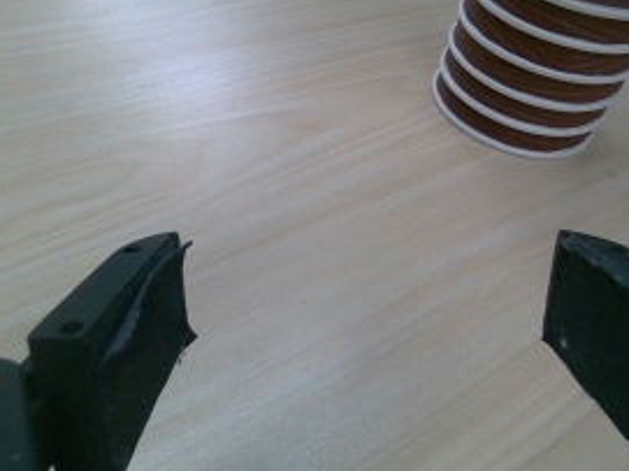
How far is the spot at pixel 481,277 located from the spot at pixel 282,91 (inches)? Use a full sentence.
The spot at pixel 481,277 and the spot at pixel 282,91 are 5.3 in apart.
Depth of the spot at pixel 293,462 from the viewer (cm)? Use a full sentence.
The spot at pixel 293,462 appears at a camera distance of 14.3 cm.
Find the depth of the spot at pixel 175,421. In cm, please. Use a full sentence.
The spot at pixel 175,421 is at a depth of 14.6 cm.
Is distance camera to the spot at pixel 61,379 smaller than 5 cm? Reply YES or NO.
NO
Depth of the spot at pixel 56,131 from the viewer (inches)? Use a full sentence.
The estimated depth of the spot at pixel 56,131 from the camera is 8.5 in.
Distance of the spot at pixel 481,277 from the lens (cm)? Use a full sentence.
Along the camera's viewing axis, the spot at pixel 481,277 is 19.5 cm out.
